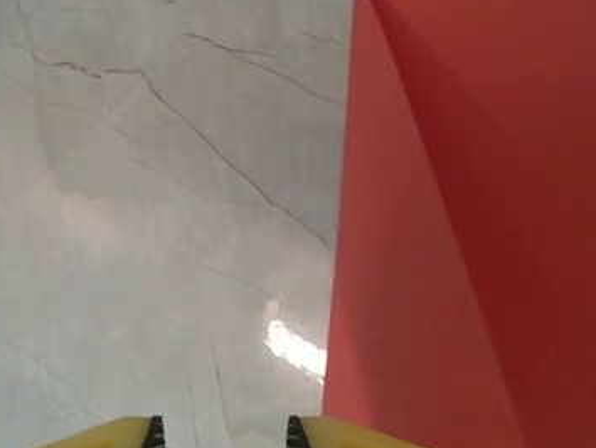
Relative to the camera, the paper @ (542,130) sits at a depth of 12 centimeters.
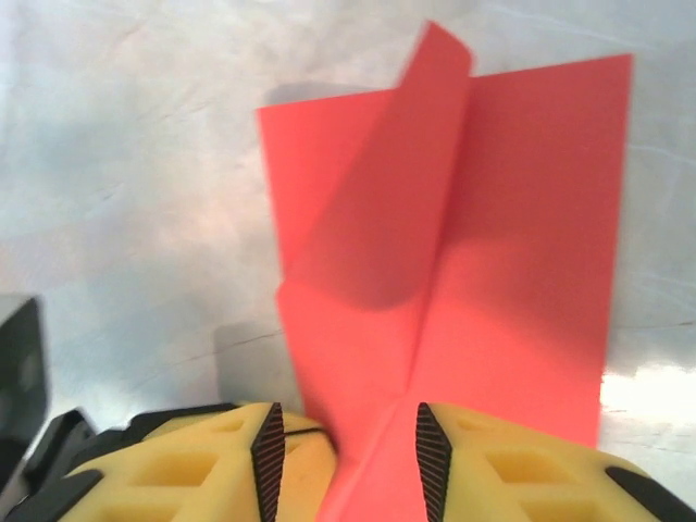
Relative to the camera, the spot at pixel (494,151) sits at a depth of 10 centimeters.
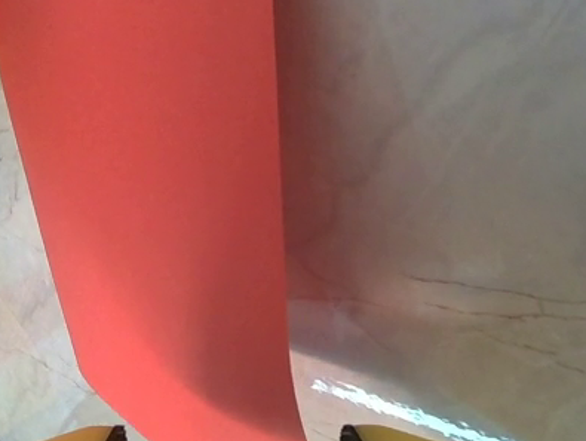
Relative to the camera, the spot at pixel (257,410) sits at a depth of 13 centimeters.
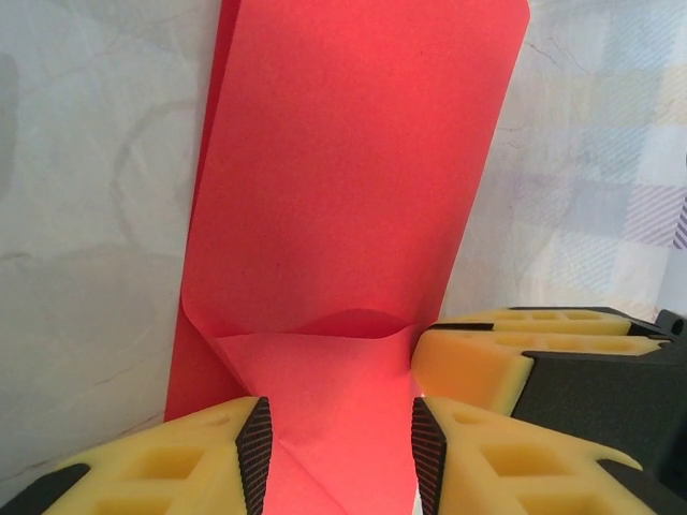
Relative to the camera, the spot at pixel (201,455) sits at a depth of 7 centimeters.
